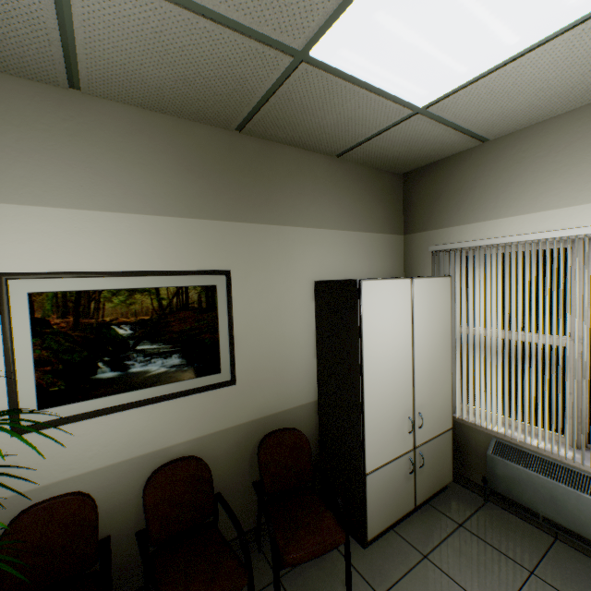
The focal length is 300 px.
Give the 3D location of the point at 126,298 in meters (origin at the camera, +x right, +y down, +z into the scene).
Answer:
(-1.09, 0.02, 1.90)

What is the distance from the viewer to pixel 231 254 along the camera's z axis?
2289 millimetres

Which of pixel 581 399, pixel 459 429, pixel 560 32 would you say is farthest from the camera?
pixel 459 429

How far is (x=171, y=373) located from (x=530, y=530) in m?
3.16

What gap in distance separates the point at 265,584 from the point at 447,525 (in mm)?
1569

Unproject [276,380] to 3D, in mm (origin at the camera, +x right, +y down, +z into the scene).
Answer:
(-163, 734, 2539)

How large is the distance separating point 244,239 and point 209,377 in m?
1.09

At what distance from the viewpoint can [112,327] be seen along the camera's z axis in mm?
1866

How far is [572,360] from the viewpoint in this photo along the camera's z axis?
7.59 ft

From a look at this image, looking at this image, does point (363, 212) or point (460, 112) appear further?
point (363, 212)

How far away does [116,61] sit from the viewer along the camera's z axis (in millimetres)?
1518

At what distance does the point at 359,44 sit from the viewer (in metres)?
1.47

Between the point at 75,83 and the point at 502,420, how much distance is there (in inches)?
162

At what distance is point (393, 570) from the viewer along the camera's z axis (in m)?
2.15

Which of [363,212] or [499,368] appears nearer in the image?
[499,368]

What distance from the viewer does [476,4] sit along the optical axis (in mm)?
1268

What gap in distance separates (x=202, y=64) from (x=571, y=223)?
270 centimetres

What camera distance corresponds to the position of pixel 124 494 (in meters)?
1.93

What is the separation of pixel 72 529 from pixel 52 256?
159 centimetres

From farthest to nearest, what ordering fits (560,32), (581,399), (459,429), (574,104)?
(459,429) > (581,399) > (574,104) > (560,32)

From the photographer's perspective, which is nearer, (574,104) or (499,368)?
(574,104)

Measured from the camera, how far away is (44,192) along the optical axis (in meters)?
1.68

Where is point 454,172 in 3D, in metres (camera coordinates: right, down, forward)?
(1.55, -1.20, 2.88)
